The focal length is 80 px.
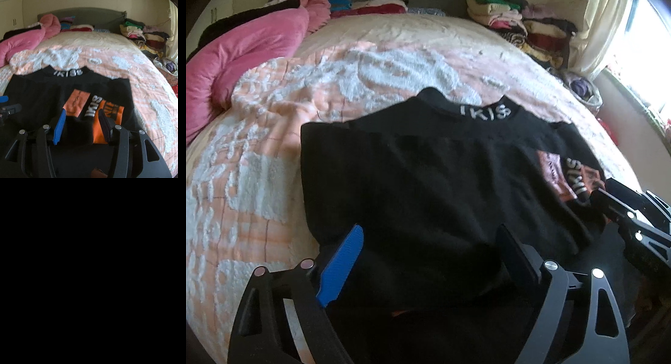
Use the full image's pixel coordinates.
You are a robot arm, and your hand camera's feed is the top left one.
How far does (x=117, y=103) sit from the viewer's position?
0.597 feet

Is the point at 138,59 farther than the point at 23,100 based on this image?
Yes

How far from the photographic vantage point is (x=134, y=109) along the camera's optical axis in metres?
0.18

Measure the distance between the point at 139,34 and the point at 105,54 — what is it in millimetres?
1230

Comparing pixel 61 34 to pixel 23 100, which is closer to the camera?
pixel 23 100

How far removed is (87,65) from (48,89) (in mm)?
190

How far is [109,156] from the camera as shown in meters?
0.10

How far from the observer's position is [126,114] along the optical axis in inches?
6.26

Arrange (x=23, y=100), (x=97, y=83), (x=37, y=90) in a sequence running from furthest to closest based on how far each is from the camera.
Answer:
1. (x=97, y=83)
2. (x=37, y=90)
3. (x=23, y=100)

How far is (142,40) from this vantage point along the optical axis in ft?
3.44

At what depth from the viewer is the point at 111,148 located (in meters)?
0.12

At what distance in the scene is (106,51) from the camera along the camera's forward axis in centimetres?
49.2

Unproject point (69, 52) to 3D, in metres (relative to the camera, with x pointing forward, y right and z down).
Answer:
(0.432, -0.107, -0.209)

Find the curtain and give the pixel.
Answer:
(176, 34)

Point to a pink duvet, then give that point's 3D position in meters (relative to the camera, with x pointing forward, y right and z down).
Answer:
[18, 45], at (0.406, -0.530, -0.343)

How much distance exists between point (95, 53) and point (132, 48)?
461 millimetres

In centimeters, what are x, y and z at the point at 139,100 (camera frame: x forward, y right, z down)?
(21.2, 14.9, 3.2)

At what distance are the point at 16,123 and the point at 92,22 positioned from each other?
1.96 m

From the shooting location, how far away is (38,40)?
0.54 metres

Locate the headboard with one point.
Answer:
(82, 16)
